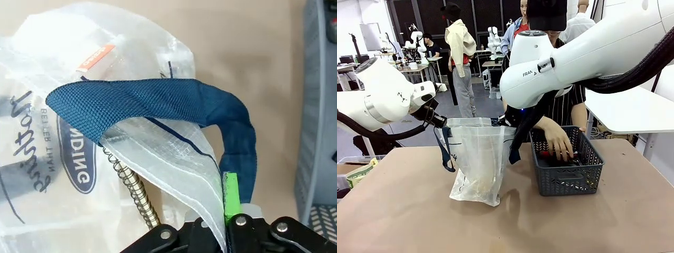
Point (199, 241) appears at a camera distance of 9 cm.
The distance separating point (335, 116) and point (199, 241) is roughly 23 cm.
Point (335, 116) appears at a camera distance of 23 cm.
The straight-line distance between point (30, 7) and point (321, 185) is 48 cm.
Between point (25, 3) and point (233, 252), the lens is nearest to point (233, 252).
Compared with point (321, 185), point (30, 7) is farther from the lens by 10 cm.
Measured from the camera, point (293, 16) is 23 cm away.
